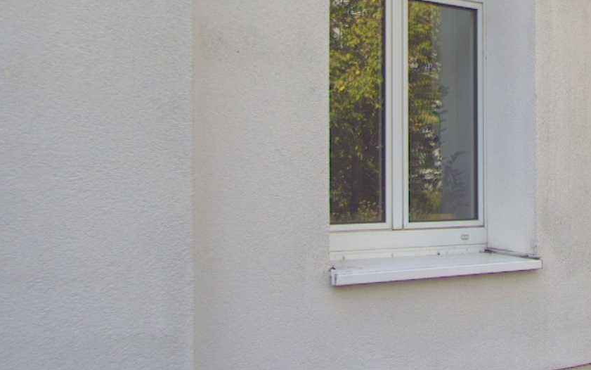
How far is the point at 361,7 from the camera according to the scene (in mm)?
3172

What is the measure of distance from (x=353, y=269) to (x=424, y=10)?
1.33 meters

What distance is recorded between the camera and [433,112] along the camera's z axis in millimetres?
3769

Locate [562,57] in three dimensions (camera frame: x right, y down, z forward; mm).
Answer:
(1362, -626, 3366)

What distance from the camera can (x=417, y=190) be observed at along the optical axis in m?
3.77

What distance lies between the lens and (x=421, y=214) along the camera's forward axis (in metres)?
3.90

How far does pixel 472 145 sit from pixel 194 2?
1709 mm

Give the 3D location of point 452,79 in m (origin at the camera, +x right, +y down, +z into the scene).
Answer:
(0.95, -0.61, 4.09)

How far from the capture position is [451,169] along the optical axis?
158 inches

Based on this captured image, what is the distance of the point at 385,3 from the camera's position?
136 inches

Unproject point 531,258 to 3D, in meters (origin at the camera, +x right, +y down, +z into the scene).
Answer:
(1.18, 0.35, 3.32)

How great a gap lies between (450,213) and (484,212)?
303mm

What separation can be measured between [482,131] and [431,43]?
0.76 metres

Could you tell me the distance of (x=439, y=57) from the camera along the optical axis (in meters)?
4.15

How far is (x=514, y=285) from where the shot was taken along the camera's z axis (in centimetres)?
319

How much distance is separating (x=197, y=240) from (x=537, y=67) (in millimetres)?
1839

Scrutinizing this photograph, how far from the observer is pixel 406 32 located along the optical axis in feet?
11.4
